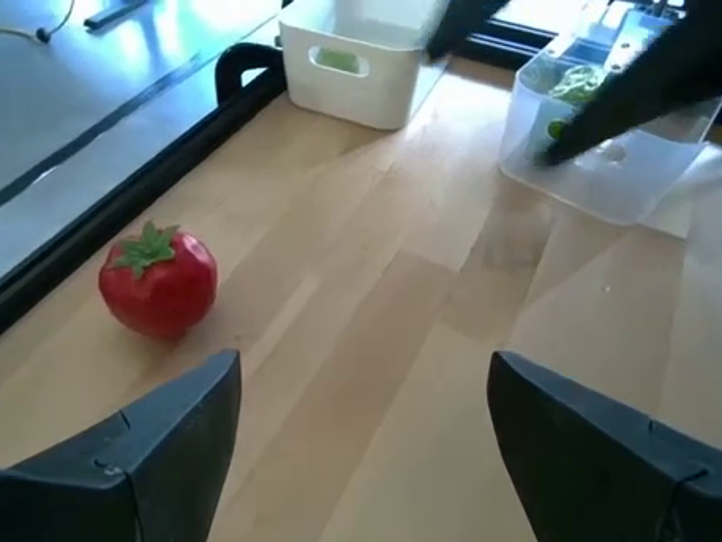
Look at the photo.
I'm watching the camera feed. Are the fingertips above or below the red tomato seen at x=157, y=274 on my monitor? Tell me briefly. The fingertips appear below the red tomato seen at x=157, y=274 in the camera image.
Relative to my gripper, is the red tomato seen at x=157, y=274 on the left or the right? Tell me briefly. Left, that's it.
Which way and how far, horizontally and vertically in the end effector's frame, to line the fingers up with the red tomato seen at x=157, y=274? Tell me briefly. It's 0.097 m to the left and 0.035 m down.
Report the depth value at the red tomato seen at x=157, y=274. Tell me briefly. About 0.288 m.
